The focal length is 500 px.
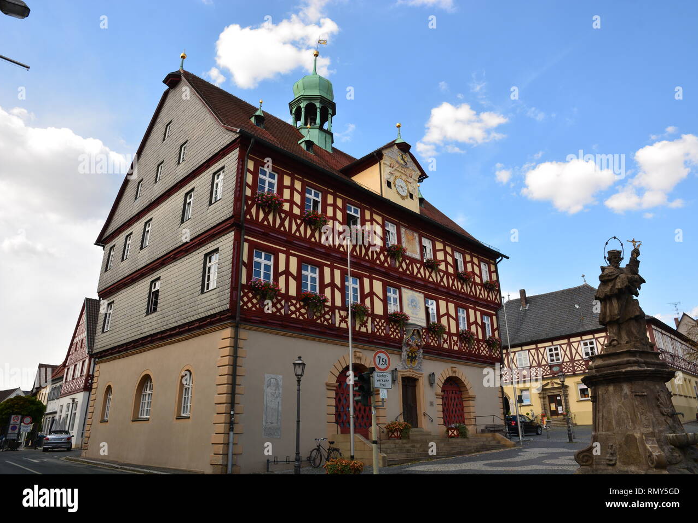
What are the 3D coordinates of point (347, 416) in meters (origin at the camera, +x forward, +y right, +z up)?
(19.02, -0.06, -5.91)

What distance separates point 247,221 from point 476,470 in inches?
427

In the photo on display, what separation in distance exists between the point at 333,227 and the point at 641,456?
14.4 meters

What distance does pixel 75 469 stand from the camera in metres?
16.1

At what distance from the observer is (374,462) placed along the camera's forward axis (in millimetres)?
9694

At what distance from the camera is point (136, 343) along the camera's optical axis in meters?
21.4

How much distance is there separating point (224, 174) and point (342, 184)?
5.34m

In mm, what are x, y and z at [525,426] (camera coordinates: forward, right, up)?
(31567, 11198, -10482)

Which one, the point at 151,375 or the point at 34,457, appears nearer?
the point at 151,375

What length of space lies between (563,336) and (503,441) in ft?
76.3

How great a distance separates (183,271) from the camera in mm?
19385

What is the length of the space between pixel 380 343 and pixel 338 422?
3.92m

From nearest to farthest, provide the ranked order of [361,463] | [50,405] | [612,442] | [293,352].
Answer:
[612,442] < [361,463] < [293,352] < [50,405]

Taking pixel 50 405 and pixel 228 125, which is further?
pixel 50 405

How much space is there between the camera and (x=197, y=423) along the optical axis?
1616 cm

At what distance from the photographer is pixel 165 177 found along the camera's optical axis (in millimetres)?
23127

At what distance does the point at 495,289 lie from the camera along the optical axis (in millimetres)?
30184

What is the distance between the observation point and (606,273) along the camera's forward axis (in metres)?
10.5

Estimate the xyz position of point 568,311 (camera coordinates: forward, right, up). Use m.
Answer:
(45.33, 20.03, -4.52)

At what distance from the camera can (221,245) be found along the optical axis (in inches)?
686

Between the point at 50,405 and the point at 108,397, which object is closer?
the point at 108,397

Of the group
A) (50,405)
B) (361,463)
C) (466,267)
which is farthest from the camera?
(50,405)

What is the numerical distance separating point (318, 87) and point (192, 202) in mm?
12651
